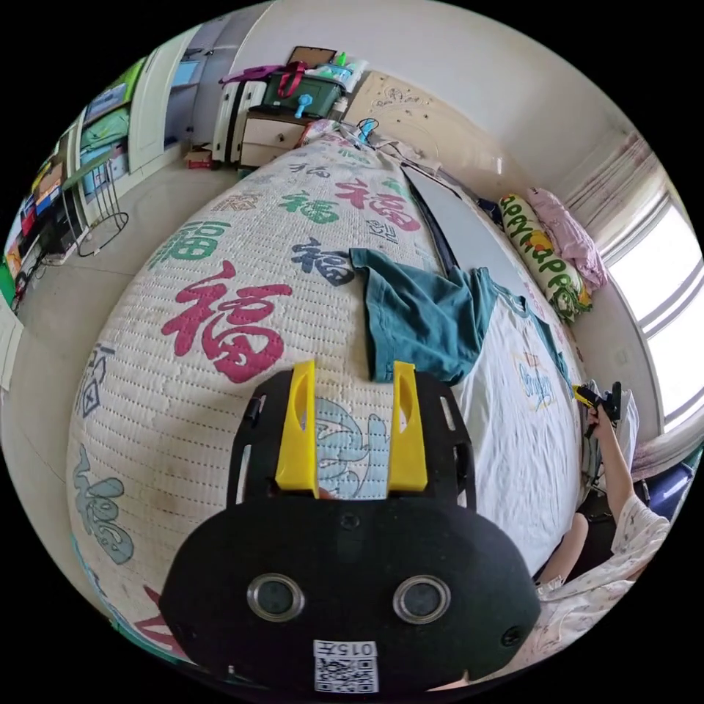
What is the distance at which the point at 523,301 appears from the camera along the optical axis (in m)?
0.687

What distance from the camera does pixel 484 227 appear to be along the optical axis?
1.103m

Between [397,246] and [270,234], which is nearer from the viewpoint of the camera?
[270,234]

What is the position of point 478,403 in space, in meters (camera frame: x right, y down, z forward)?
(0.236, 0.083, 0.350)

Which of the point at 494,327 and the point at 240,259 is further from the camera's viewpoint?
the point at 494,327

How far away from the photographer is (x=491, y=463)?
0.313 metres

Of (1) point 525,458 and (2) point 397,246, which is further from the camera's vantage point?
(2) point 397,246

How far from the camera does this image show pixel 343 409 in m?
0.276

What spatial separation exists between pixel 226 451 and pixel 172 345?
0.152 m

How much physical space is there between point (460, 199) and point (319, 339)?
1964 mm

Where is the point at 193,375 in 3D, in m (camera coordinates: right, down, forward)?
(-0.196, 0.018, 0.204)

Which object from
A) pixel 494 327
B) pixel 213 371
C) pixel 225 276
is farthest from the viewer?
pixel 494 327

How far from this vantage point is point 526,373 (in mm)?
483

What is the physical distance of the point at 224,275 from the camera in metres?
0.274

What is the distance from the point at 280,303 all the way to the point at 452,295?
0.376 metres

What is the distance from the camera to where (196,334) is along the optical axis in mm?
223

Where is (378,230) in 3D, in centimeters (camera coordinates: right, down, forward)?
(6.2, -35.3, 49.8)

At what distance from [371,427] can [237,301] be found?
266mm

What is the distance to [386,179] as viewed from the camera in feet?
2.572

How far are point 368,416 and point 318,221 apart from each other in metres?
0.446

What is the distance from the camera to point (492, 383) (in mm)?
389

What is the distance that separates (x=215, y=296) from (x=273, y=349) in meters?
0.123

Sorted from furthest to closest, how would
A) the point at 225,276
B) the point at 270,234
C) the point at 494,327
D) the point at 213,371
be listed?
the point at 494,327
the point at 270,234
the point at 225,276
the point at 213,371
